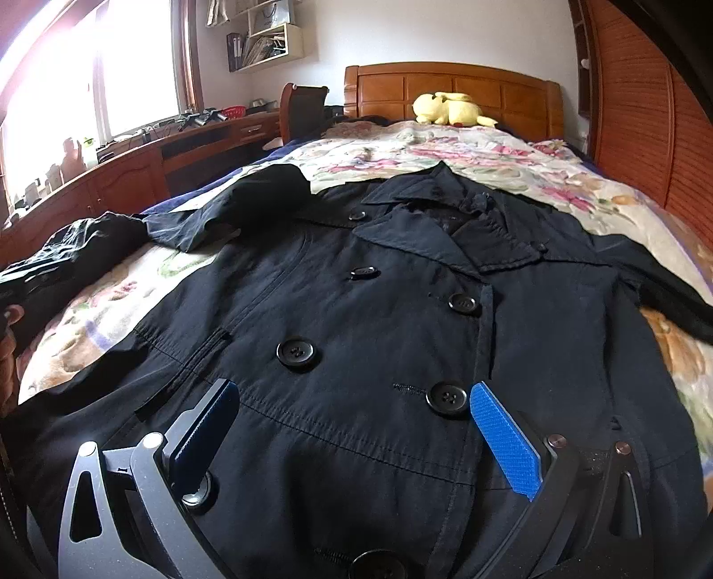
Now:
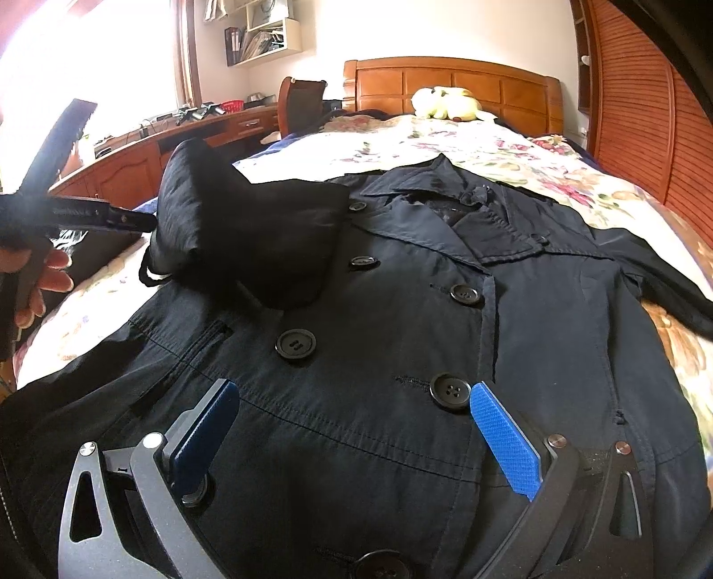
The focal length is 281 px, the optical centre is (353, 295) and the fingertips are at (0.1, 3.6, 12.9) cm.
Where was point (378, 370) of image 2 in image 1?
[377, 377]
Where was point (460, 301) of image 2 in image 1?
[457, 310]
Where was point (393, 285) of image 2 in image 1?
[393, 294]
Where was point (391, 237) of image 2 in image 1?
[391, 246]
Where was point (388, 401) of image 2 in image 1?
[386, 408]
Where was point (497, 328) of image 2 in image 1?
[493, 336]
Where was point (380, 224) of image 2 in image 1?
[380, 233]
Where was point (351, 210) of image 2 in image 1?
[351, 219]
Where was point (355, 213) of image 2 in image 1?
[355, 222]
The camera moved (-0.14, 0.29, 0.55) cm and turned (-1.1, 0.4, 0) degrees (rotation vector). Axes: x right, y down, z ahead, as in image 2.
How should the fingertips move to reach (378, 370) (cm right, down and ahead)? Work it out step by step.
Match in image 1: (377, 377)
Lens distortion: small
Corrected for the turn = (377, 377) rotated by (1.1, -0.4, 0) degrees = (375, 371)
Shift in x = 375 - 378 = -3 px, too small to triangulate
Estimated depth ~ 16.4 cm
Right of the camera = (x - centre x) * depth / focal length = (378 - 353) * 16.4 / 281 = 1.5 cm
Down from the camera = (y - centre y) * depth / focal length = (370 - 295) * 16.4 / 281 = 4.4 cm
Offset = (right, down, depth) - fingertips = (1.5, 4.4, 16.4) - (0.1, 3.6, 12.9) = (1.4, 0.8, 3.5) cm
Between the fingers? no
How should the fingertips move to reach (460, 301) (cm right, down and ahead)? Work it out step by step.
Match in image 1: (457, 310)
Lens distortion: small
Corrected for the turn = (457, 310) rotated by (1.1, -0.4, 0) degrees = (455, 305)
Shift in x = 455 - 460 = -5 px, too small to triangulate
Estimated depth ~ 20.7 cm
Right of the camera ~ 8.3 cm
Down from the camera ~ 0.5 cm
Offset = (right, down, depth) - fingertips = (8.3, 0.5, 20.7) - (0.1, 3.6, 12.9) = (8.2, -3.1, 7.8) cm
Between the fingers? no
